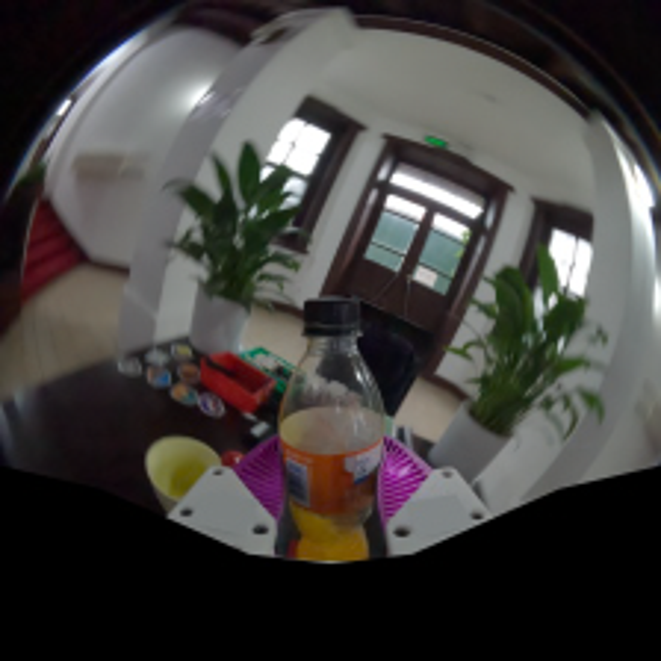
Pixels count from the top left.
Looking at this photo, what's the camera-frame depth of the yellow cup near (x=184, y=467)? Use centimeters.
25 cm.

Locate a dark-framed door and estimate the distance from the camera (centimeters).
(x=423, y=237), 326 cm

